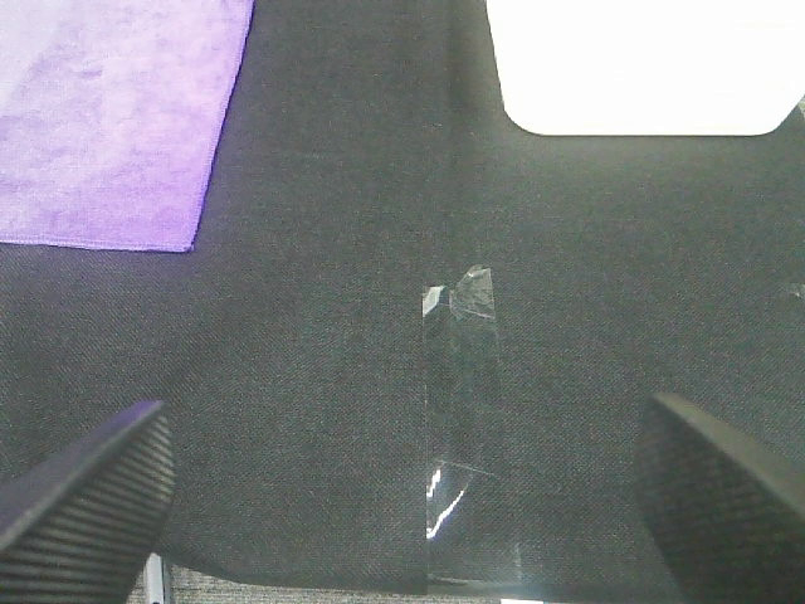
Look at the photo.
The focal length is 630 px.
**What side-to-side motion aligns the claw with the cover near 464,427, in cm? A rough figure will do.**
right 4 cm

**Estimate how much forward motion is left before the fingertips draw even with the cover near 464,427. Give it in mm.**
189 mm

